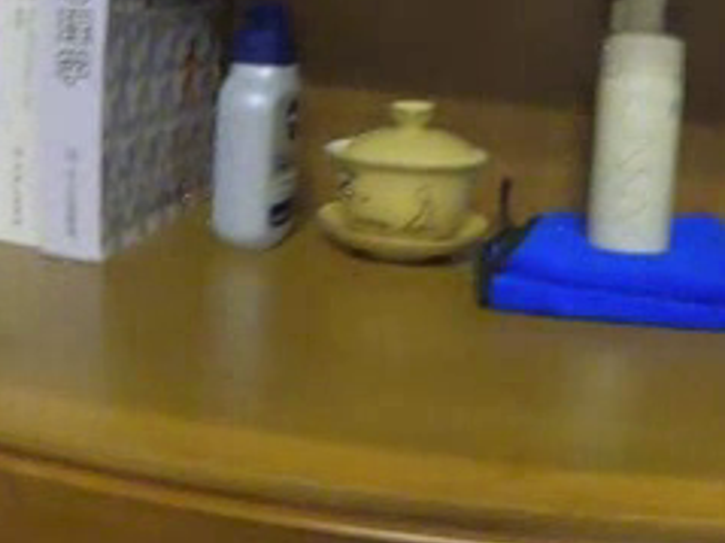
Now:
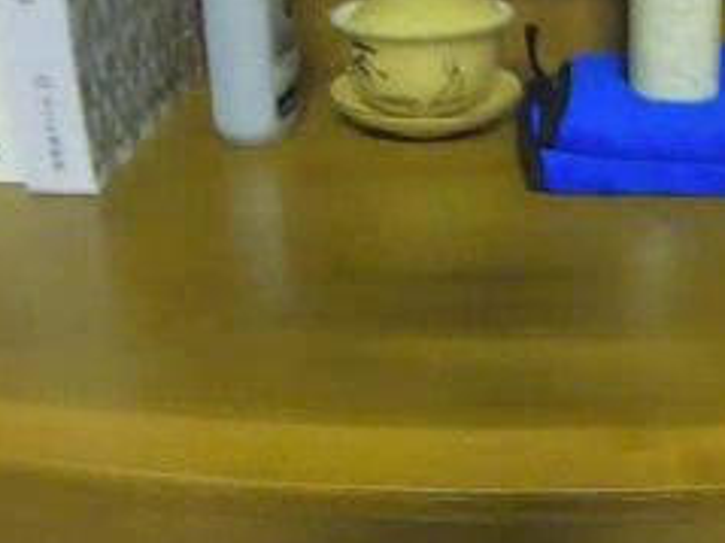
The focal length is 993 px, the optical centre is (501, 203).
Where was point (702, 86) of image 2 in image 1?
[652, 242]
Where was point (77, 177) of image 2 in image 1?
[86, 246]
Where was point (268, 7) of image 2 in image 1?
[273, 127]
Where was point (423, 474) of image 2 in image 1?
[333, 486]
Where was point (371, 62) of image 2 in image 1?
[356, 186]
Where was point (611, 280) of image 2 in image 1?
[554, 385]
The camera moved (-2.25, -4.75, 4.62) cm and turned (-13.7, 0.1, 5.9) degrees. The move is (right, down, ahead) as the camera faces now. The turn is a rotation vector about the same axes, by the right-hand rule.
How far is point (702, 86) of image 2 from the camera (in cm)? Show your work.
Match in image 1: (652, 242)
Lens distortion: too large to triangulate
Depth by eye ≈ 46.2 cm
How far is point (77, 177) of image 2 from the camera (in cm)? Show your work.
Match in image 1: (86, 246)
Lens distortion: too large to triangulate
Depth by eye ≈ 38.7 cm
